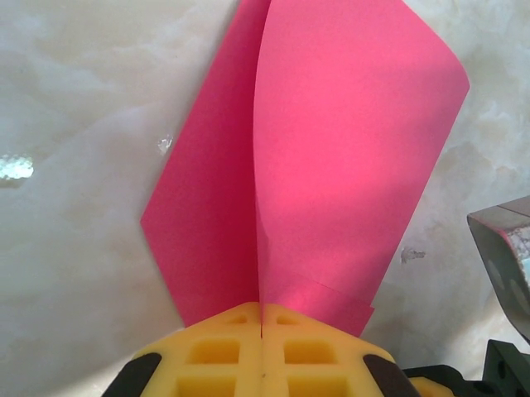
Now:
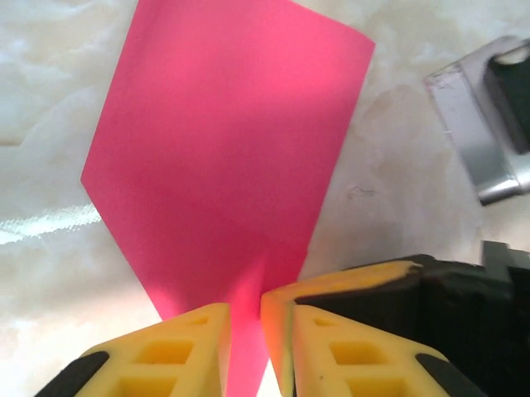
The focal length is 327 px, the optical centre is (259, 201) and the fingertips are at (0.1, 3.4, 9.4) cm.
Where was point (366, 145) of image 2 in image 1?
[427, 204]
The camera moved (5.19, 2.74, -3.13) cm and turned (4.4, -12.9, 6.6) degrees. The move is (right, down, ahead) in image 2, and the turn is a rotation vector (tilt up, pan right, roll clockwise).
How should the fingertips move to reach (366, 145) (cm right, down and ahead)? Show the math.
In image 1: (427, 204)
Lens distortion: small
With the camera's turn undone = (427, 204) rotated by (-4.4, 12.9, -6.6) degrees = (535, 204)
Disparity in x = 535 - 366 = 169 px
Pixels from centre = 535 - 259 = 276 px
Depth = (focal length * move right - pixels from centre * move ahead) / disparity = (327 * 5.19 - 276 * (-3.13)) / 169 = (1697.13 - (-863.88)) / 169 = 2561.01 / 169 = 15.2 cm
Right of the camera = (x - centre x) * depth / focal length = (366 - 259) * 15.2 / 327 = 5.0 cm
Down from the camera = (y - centre y) * depth / focal length = (145 - 201) * 15.2 / 327 = -2.6 cm
From the fingertips = (right, down, depth) - fingertips = (5.0, -2.6, 15.2) - (0.1, 3.4, 9.4) = (4.9, -6.0, 5.8) cm
If I closed now, would that point be between the fingertips? no
